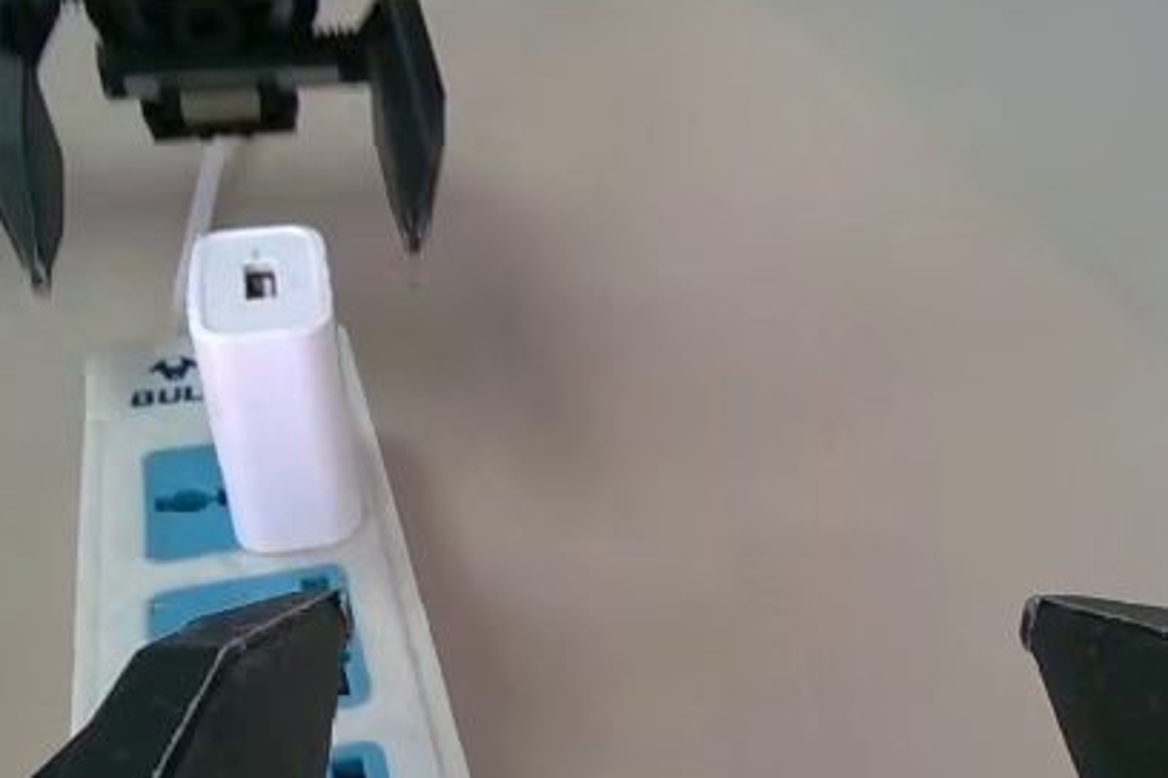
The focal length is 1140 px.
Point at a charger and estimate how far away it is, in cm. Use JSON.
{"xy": [259, 284], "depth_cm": 19.9}
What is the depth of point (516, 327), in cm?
31.7
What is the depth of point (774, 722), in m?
0.224
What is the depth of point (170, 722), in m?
0.069
